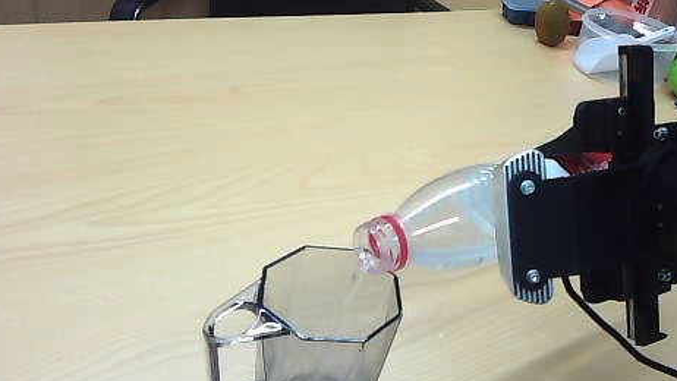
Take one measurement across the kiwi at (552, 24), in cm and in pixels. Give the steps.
Real size ~ 7.1 cm
Edges: (552, 0), (552, 46)
Apparent size = 46 - 0 = 46 px
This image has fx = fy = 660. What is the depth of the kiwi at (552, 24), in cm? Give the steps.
Distance from the camera = focal length * real size / apparent size = 660 * 7.1 / 46 = 101.9 cm
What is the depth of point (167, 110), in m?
0.692
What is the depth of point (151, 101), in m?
0.700
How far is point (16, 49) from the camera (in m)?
0.738
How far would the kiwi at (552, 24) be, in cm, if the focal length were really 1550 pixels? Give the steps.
Distance from the camera = focal length * real size / apparent size = 1550 * 7.1 / 46 = 239.2 cm
